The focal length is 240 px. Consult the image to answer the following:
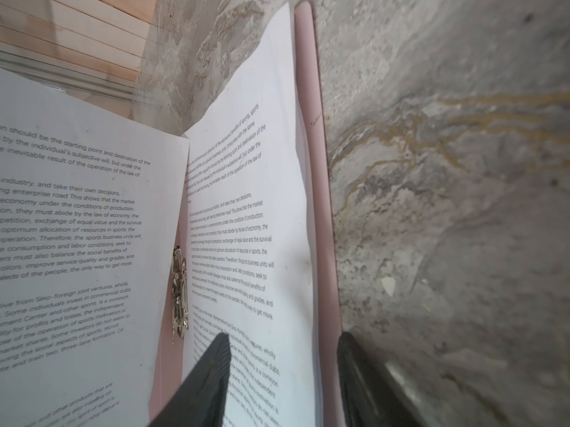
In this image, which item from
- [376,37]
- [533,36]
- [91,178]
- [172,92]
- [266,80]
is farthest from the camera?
[172,92]

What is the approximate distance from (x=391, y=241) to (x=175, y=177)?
209 millimetres

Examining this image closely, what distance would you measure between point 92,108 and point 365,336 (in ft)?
0.73

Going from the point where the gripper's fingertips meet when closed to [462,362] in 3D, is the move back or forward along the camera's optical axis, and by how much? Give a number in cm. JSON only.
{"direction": "back", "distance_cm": 2.9}

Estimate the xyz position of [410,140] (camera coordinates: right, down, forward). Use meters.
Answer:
(0.040, -0.022, 0.076)

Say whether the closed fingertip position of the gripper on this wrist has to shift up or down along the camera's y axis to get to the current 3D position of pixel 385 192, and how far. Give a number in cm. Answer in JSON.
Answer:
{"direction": "up", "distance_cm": 5.6}

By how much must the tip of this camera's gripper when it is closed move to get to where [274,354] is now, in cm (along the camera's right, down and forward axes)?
(-0.5, 2.1, 3.2)

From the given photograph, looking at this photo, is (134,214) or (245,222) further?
(134,214)

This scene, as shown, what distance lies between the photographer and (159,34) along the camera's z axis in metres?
0.37

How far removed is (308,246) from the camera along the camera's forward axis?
0.11 meters

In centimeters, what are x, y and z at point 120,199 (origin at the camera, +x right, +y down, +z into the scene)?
(-13.4, -1.1, 19.5)

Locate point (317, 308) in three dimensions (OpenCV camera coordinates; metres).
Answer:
(0.015, 0.040, 0.107)

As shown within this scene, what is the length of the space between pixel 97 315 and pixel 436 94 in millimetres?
254

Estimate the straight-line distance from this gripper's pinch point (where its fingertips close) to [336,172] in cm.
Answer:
6.9

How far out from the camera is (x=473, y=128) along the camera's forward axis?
64mm

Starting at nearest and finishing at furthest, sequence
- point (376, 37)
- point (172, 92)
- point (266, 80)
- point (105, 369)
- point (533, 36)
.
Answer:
point (533, 36)
point (376, 37)
point (266, 80)
point (105, 369)
point (172, 92)

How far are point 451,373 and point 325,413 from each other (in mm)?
59

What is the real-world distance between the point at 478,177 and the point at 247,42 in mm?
155

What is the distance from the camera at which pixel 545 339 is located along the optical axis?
0.05 meters

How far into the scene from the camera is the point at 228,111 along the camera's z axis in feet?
0.56

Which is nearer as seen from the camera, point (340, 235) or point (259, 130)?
point (340, 235)

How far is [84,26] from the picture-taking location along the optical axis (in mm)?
485

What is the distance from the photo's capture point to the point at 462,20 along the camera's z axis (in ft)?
0.21

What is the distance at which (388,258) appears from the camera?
82 millimetres

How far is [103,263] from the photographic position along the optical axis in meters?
0.19

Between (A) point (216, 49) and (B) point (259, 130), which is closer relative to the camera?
(B) point (259, 130)

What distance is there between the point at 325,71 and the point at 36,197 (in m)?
0.20
